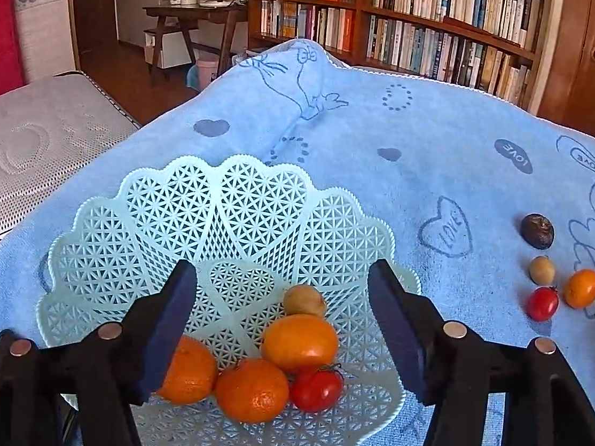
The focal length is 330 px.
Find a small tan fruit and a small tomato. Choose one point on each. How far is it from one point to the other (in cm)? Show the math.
Small tan fruit: pixel (305, 300), depth ≈ 19.7 cm
Small tomato: pixel (542, 303), depth ≈ 18.8 cm
Offset in the image plane ≈ 19.8 cm
Depth offset = 19.7 - 18.8 = 0.9 cm
Distance = sqrt(offset in the image plane^2 + depth offset^2) = sqrt(19.8^2 + 0.9^2) = 19.8 cm
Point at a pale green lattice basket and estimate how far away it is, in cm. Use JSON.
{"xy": [187, 218], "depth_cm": 24.2}
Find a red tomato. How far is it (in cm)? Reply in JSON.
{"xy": [316, 389], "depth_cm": 13.9}
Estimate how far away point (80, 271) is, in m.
0.169
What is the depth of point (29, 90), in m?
1.622
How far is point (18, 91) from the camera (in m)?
1.628
